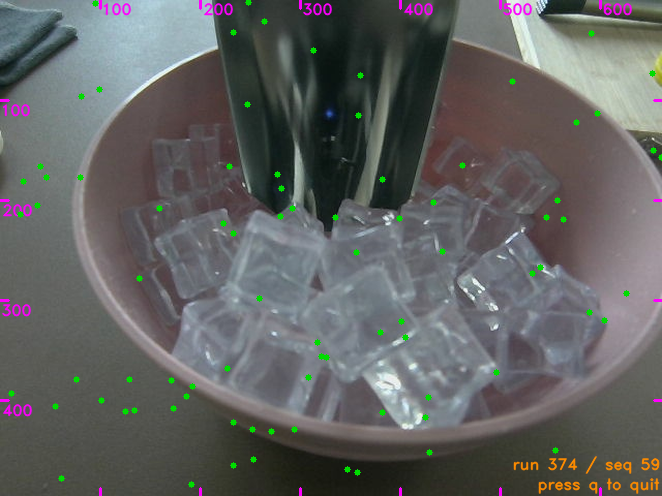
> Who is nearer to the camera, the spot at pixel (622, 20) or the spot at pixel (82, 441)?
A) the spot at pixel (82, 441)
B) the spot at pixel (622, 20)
A
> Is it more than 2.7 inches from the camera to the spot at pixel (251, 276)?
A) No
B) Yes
B
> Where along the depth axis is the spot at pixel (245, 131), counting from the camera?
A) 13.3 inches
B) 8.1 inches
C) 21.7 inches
B
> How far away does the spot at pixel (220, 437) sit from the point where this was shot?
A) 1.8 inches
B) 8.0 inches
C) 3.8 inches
B
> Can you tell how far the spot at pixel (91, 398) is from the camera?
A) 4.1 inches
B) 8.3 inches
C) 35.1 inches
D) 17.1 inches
B
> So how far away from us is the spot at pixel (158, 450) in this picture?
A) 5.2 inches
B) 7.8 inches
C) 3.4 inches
B
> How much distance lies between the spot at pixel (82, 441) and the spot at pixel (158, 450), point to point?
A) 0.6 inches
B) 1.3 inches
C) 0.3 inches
B
